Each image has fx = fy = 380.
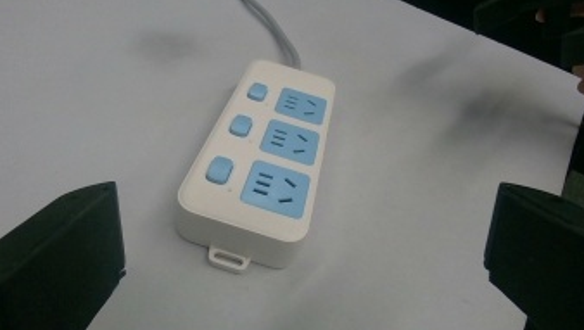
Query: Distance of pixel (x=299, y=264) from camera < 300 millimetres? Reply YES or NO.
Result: YES
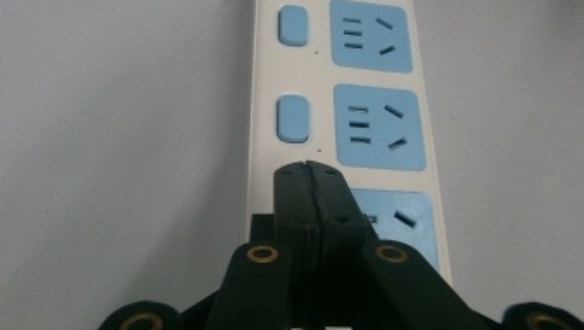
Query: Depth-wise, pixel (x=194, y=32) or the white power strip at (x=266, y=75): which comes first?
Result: The white power strip at (x=266, y=75)
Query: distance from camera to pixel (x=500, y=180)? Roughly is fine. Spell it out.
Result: One hundred seventy-eight millimetres
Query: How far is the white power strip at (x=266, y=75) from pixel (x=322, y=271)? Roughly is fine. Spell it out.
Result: Eighty-seven millimetres
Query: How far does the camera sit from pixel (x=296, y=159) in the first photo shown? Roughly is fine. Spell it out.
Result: Two hundred twenty-five millimetres
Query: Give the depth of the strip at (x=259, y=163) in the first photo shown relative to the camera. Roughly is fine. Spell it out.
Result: Two hundred sixteen millimetres
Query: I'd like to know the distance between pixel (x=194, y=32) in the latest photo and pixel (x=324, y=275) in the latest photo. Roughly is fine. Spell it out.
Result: One hundred forty-two millimetres
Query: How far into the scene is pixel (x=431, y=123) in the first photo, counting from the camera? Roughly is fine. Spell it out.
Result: Three hundred forty-six millimetres
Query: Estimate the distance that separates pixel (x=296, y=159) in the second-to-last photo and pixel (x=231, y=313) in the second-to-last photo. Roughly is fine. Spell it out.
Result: Ninety-four millimetres
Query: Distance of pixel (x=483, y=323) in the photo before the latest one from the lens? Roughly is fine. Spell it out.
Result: Two hundred seven millimetres
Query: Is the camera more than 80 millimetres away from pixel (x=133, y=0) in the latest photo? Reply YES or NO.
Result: YES
